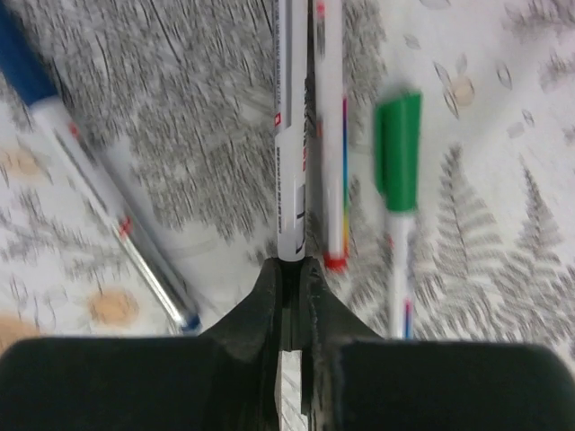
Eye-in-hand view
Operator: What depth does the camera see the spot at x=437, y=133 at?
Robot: 13.6 centimeters
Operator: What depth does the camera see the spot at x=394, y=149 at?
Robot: 13.0 centimeters
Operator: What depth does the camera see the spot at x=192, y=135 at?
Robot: 13.8 centimeters
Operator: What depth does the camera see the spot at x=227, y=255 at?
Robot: 15.6 centimeters
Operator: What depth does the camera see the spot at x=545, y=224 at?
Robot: 14.8 centimeters
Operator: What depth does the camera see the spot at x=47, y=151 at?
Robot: 14.2 centimeters
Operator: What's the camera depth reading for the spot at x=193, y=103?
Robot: 13.4 centimeters
